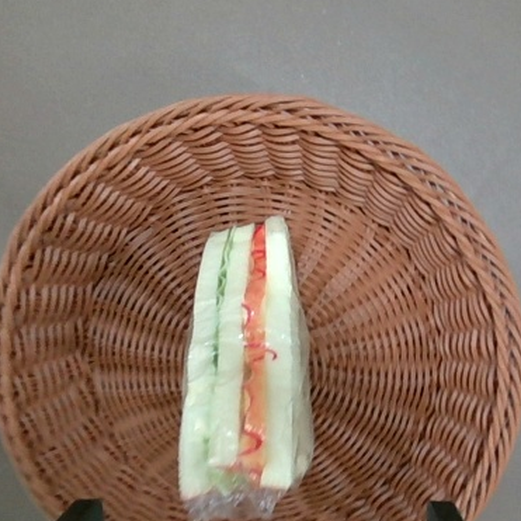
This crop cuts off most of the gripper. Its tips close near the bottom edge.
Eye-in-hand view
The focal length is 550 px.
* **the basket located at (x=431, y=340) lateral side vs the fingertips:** right
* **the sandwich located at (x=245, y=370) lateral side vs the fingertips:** left
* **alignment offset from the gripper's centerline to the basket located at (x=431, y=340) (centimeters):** right by 8.7, then up by 2.1
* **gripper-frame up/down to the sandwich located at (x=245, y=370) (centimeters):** up by 2.2
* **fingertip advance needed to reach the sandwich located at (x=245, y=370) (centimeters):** 8.8
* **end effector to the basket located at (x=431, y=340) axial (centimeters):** 17.0
